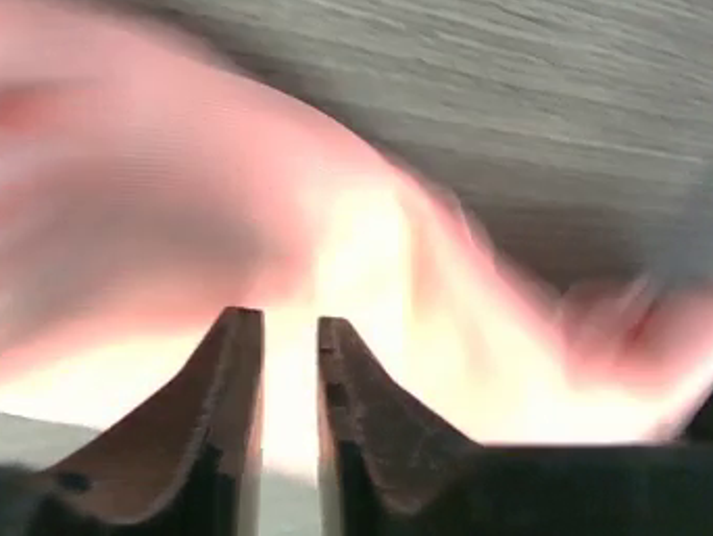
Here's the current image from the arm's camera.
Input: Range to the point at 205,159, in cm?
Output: 14.2 centimetres
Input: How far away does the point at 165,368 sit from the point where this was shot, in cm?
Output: 15.2 centimetres
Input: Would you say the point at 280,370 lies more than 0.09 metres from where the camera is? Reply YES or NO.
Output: YES
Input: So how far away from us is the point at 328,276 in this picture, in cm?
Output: 16.3 centimetres
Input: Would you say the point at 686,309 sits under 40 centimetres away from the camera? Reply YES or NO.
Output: YES
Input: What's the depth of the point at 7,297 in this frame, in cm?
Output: 13.7 centimetres
